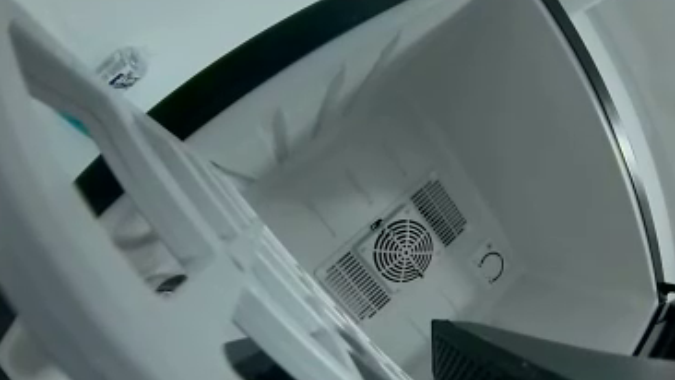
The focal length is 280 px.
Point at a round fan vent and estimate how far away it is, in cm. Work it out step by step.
Pixel: (401, 251)
Edges: (402, 220), (402, 283)
Span in pixels = 283 - 220 = 63 px
Physical span ≈ 8.2 cm
Distance = focal length * physical span / span in pixels = 280 * 8.2 / 63 = 36.4 cm
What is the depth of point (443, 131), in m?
0.354
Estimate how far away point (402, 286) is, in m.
0.348
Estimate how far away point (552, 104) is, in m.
0.201
